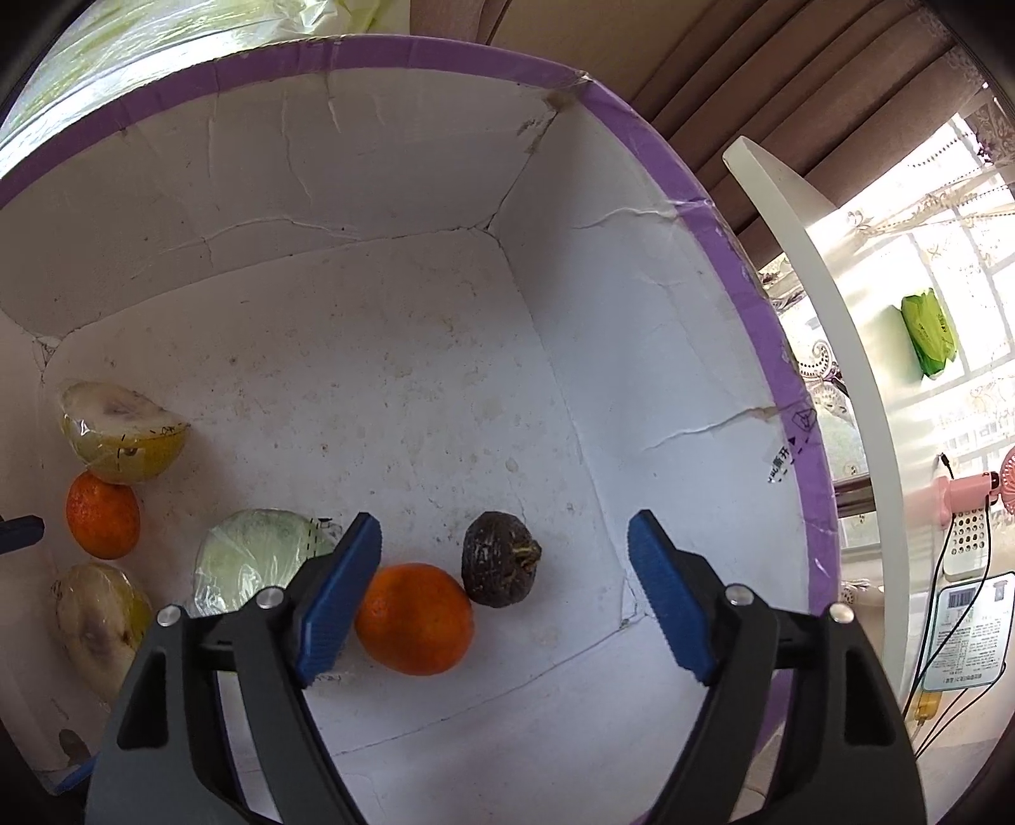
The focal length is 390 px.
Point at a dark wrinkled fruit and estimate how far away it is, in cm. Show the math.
Pixel: (498, 568)
Edge pixels: (462, 551), (537, 569)
Span in the image = sqrt((537 - 462)^2 + (569 - 551)^2) = 77 px
Actual span: about 3.0 cm
Distance from the camera = focal length * actual span / span in the image = 390 * 3.0 / 77 = 15.2 cm
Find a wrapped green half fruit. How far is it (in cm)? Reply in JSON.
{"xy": [254, 558], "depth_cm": 10.5}
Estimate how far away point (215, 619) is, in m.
0.063
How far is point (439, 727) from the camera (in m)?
0.137
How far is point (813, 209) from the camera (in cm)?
17.5
